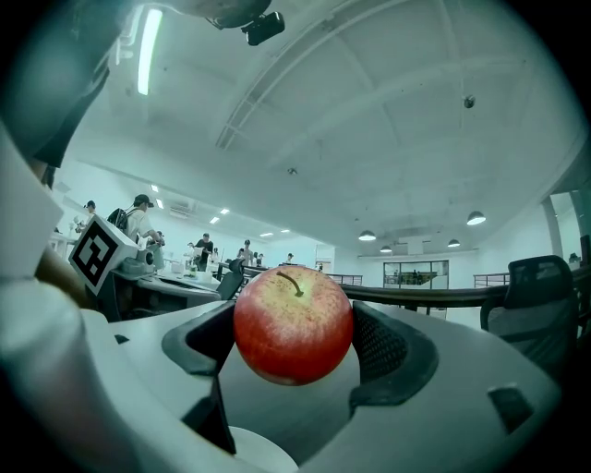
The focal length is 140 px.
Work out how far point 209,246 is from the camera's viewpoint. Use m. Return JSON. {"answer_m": 3.75}
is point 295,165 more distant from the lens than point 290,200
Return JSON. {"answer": false}
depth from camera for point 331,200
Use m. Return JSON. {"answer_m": 4.59}
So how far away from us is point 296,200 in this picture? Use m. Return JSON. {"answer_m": 4.03}
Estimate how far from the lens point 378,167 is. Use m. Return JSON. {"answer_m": 2.91}
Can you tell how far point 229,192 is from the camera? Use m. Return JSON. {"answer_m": 2.93}
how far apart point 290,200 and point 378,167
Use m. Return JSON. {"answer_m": 2.48}
